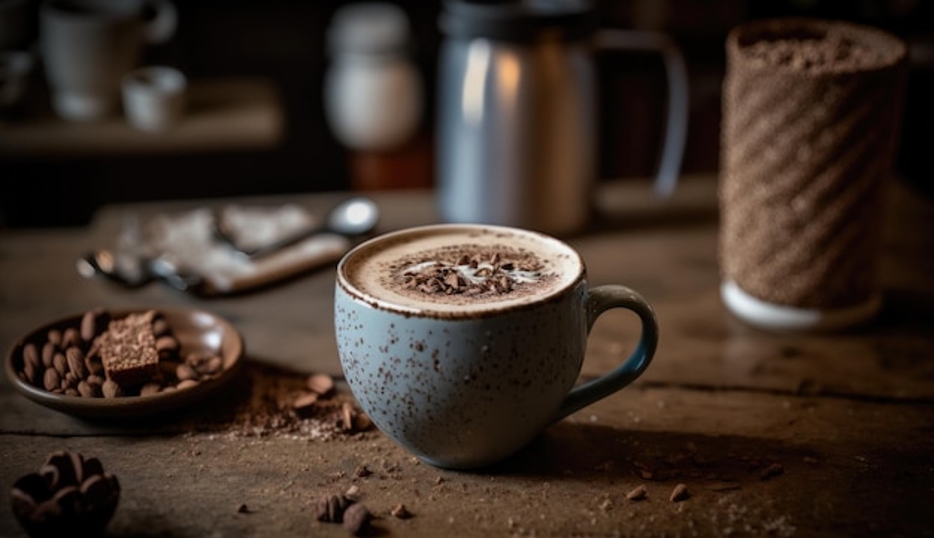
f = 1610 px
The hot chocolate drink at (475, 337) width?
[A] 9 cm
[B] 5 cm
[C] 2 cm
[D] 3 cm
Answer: A
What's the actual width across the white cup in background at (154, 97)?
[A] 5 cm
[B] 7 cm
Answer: A
